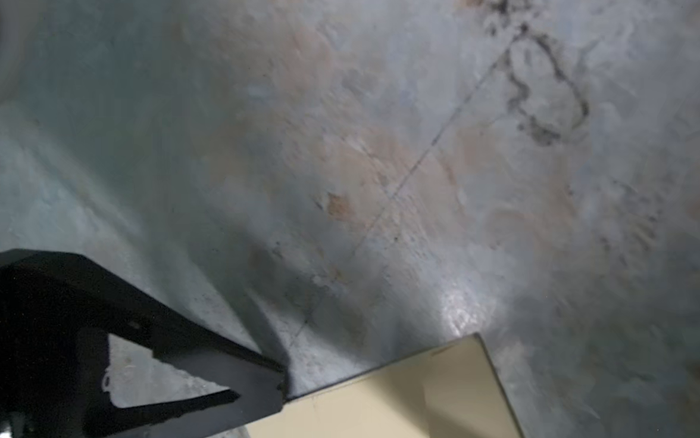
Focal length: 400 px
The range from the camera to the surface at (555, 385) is 7.9 cm.
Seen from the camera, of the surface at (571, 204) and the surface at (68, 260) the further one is the surface at (68, 260).
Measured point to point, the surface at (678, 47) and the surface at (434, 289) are 6.4 cm apart.
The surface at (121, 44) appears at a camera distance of 16.0 cm.
